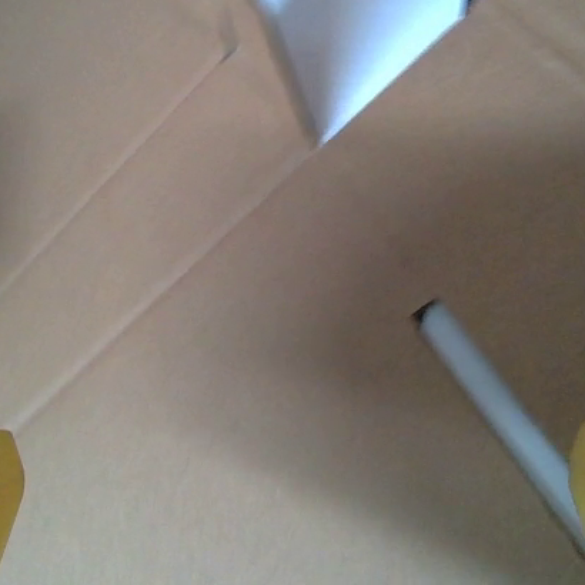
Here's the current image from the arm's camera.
Q1. Facing the lens head-on, would the slit seen at x=497, y=414 be off to your right or left?
(A) right
(B) left
A1. (B) left

Q2. Passing an item from the spot of the V-shaped notch seen at x=368, y=29 to the spot of the slit seen at x=497, y=414, which image direction does it move: right or left?
(A) left
(B) right
A2. (B) right

Q3. Cropping in from just one edge, from which edge, top or bottom, would the slit seen at x=497, y=414 survive longer than the V-shaped notch seen at x=368, y=29?
(A) top
(B) bottom
A3. (A) top

